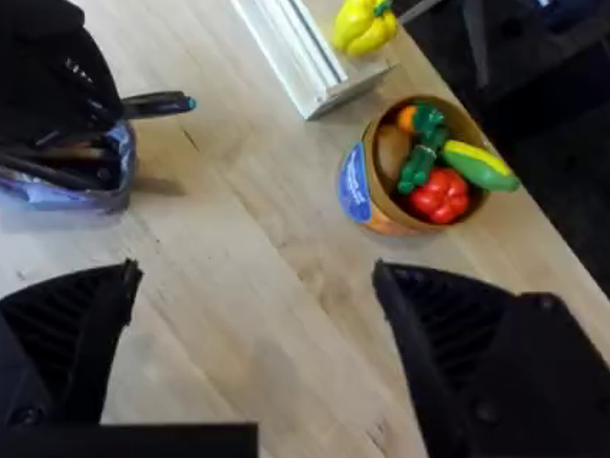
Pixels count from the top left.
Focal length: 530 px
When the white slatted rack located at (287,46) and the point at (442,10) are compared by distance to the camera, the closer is the white slatted rack located at (287,46).
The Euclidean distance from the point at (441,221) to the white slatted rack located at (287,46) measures 25.4 centimeters.
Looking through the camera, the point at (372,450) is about 55.2 centimeters away.
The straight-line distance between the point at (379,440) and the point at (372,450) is 1.3 centimeters.
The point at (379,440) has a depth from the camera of 55.7 centimeters.
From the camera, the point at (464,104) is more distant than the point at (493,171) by 122.8 centimeters.
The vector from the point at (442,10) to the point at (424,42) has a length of 14.8 centimeters.
